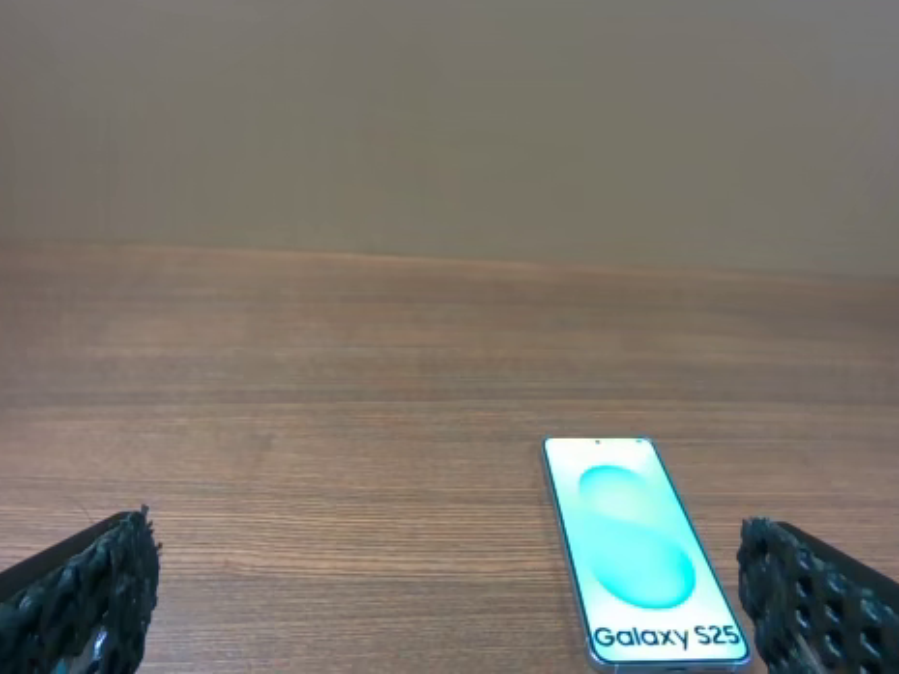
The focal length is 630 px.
The lateral move that lines the hand up with the phone seen at <656, 607> is 9.0 cm right.
To line the gripper up with the phone seen at <656, 607> in its own frame, it must move 16.8 cm down.
Measured from the camera, the phone seen at <656, 607> is 28.5 cm away.
